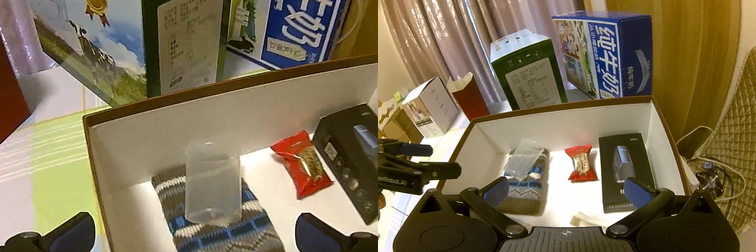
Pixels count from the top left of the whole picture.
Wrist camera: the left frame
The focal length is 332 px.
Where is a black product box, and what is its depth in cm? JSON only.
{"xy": [368, 160], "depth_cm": 31.9}
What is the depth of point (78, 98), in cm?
42.8
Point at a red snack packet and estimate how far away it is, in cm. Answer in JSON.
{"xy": [301, 162], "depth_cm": 33.9}
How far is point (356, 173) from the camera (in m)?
0.318
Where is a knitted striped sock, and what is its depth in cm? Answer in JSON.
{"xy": [221, 245], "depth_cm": 27.8}
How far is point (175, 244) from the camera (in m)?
0.295
